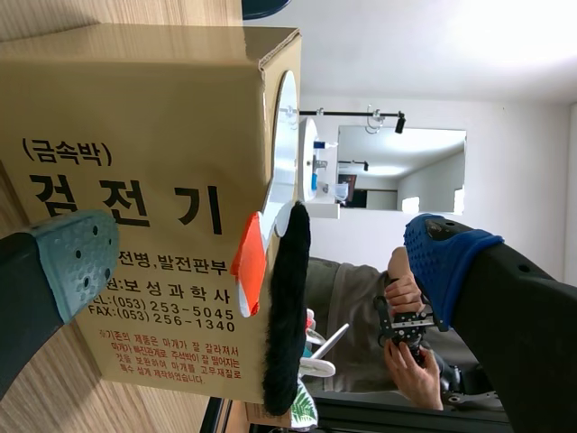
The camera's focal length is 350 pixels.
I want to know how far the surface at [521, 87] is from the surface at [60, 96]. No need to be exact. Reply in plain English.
roughly 261 centimeters
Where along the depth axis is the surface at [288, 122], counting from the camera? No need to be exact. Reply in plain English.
Maybe 15 centimeters.
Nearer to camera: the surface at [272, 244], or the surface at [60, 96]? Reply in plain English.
The surface at [60, 96] is nearer the lens.
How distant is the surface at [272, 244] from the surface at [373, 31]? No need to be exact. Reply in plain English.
Around 180 centimeters.
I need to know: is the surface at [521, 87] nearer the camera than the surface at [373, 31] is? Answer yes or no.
No
